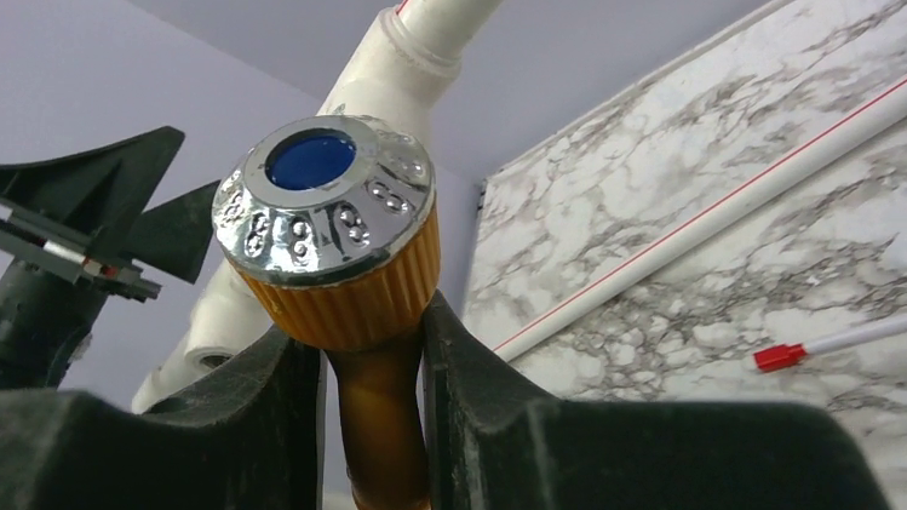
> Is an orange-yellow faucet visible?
yes
